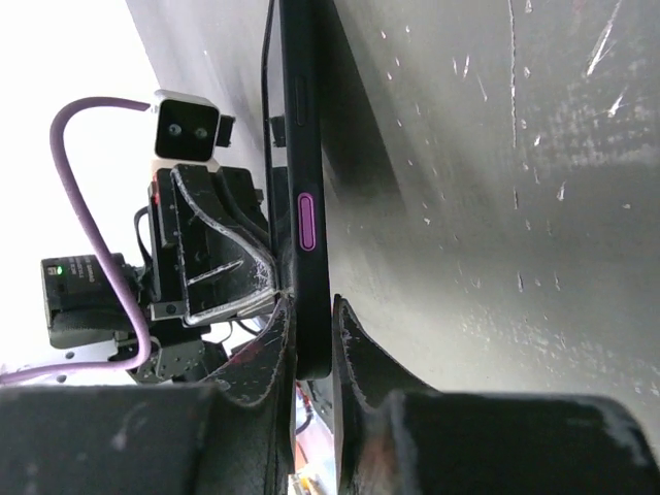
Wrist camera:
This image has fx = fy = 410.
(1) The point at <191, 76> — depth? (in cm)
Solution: 43.0cm
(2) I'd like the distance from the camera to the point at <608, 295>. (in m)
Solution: 0.094m
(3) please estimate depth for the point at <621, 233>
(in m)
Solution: 0.086m
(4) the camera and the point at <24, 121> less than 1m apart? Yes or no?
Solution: yes
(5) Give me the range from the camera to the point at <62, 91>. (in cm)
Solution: 67.7cm
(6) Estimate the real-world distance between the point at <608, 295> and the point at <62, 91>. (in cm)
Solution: 83.0cm
